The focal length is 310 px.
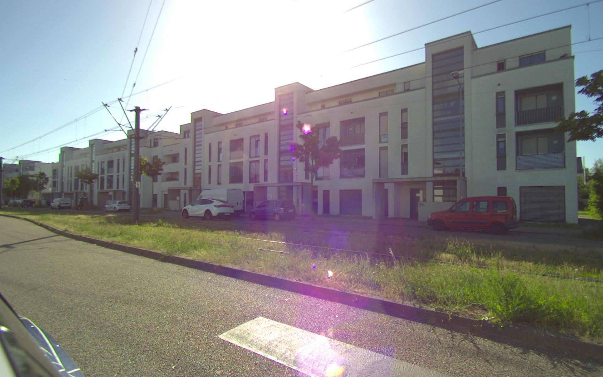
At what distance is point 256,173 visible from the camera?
35296 millimetres

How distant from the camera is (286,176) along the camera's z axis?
1353 inches

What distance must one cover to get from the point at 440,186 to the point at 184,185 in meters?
33.5

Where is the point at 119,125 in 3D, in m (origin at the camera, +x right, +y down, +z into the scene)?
(-11.08, -3.79, 19.59)

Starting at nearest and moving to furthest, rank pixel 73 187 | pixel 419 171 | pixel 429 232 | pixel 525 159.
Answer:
pixel 429 232 < pixel 525 159 < pixel 419 171 < pixel 73 187

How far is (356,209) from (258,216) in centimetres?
884

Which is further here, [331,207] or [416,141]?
[331,207]

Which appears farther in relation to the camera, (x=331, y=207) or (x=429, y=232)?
(x=331, y=207)

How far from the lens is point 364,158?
32.8 metres

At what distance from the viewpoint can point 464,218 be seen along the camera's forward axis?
15.2 m

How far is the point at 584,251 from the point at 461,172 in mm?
14622

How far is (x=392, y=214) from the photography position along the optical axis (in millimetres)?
25270

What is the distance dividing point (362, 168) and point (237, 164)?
57.7ft

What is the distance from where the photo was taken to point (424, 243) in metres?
9.41

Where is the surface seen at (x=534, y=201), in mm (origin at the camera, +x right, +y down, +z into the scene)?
(14933, 888, 19716)

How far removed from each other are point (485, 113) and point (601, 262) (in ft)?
56.0

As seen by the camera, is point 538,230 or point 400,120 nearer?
point 538,230

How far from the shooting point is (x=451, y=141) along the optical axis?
2286 centimetres

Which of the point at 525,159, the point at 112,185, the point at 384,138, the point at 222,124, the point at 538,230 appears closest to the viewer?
the point at 538,230

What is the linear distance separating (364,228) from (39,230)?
1522 cm

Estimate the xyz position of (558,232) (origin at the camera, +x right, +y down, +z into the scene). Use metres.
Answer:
(11.99, 1.98, 14.38)

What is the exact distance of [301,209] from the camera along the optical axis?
31846 millimetres

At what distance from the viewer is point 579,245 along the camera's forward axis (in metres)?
9.20
